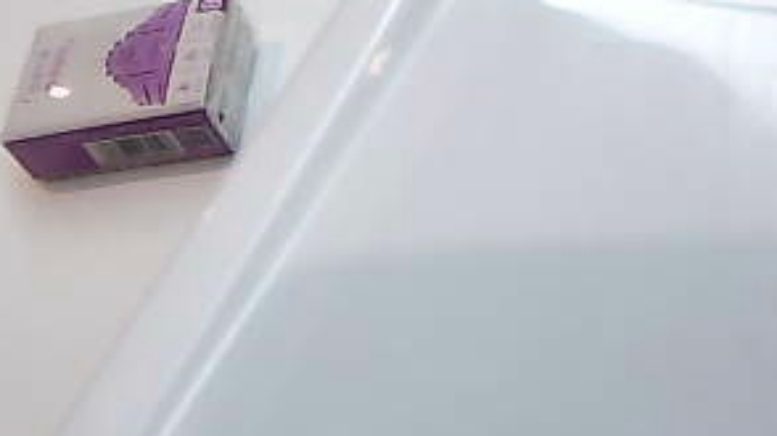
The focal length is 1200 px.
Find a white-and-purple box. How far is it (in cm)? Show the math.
Position in the image: (128, 88)
Endpoints: (11, 103), (252, 69)
Size in the image = sqrt((252 - 11)^2 + (103 - 69)^2) = 243 px
Actual size: about 8.1 cm
Distance = focal length * actual size / size in the image = 1200 * 8.1 / 243 = 40.0 cm
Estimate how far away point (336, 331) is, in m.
0.322
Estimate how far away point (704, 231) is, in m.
0.299
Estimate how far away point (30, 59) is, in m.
0.414
